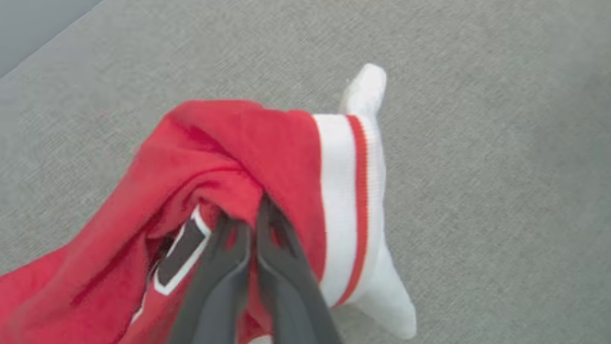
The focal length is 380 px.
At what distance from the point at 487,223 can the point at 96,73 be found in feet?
1.024

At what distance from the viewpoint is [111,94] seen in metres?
0.274

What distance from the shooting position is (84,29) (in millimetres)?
301

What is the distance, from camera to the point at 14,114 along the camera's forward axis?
266 millimetres

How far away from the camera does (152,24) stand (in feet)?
0.995

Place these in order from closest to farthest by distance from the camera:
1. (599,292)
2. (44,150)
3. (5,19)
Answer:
1. (44,150)
2. (599,292)
3. (5,19)

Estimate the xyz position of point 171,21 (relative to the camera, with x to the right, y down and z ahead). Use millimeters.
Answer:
(-113, -129, 305)

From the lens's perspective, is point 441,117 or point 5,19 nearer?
point 441,117

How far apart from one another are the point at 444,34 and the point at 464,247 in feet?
0.544

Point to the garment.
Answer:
(240,143)

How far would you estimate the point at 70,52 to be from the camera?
0.954ft

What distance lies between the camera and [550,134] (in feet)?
0.989

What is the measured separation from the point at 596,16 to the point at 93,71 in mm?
416

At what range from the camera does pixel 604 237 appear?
0.953ft

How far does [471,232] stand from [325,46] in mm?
171

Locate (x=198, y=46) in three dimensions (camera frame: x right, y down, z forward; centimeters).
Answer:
(-8.7, -10.2, 29.4)

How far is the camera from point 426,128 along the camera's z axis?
0.288 m

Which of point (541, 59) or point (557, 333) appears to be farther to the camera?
point (541, 59)
